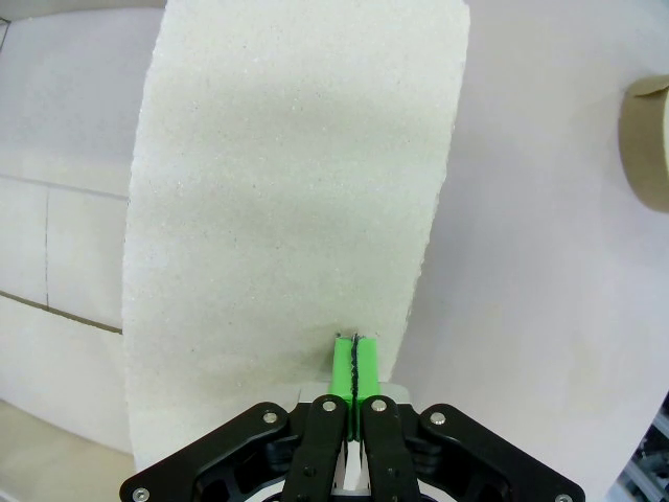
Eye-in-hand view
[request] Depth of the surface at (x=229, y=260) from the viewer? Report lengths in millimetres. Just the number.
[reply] 124
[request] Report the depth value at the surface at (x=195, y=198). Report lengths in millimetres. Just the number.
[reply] 116
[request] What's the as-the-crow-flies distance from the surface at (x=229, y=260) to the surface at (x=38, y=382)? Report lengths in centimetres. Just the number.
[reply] 27.0
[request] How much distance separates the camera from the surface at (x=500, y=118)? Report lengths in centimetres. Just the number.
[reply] 21.3
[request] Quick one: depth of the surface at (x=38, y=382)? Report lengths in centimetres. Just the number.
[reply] 24.2
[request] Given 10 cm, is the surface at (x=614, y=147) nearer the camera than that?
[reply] No
